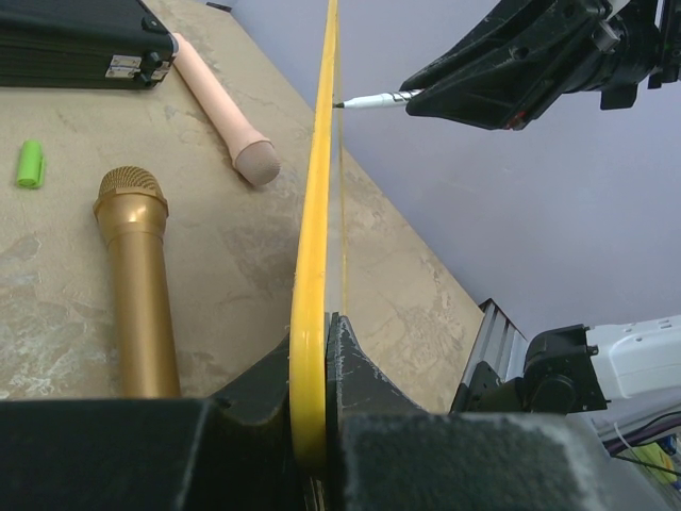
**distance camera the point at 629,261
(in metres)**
about 0.632 metres

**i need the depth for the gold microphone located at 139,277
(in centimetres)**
about 26.9 centimetres

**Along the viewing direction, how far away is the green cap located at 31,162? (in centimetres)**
about 28.8 centimetres

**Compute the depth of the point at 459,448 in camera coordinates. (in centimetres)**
about 3.9 centimetres

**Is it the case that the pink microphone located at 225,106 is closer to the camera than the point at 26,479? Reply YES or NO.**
NO

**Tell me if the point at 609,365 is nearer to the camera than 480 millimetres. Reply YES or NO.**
YES

